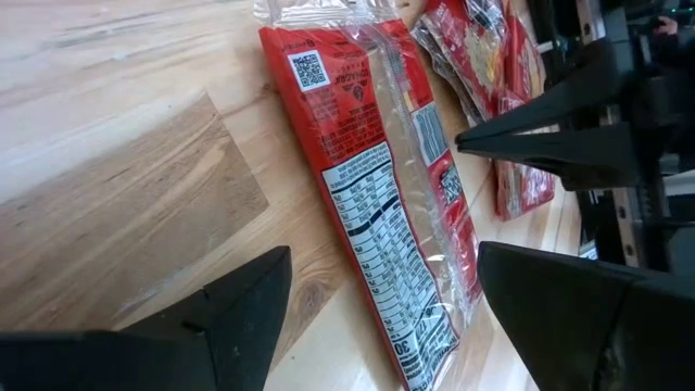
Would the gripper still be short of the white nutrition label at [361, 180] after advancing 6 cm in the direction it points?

No.

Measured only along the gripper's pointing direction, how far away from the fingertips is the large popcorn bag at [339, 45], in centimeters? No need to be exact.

Around 5 cm.

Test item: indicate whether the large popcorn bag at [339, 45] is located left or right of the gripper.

Left.

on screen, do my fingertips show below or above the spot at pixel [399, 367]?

Above.

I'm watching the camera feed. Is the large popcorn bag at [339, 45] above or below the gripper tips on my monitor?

Above.

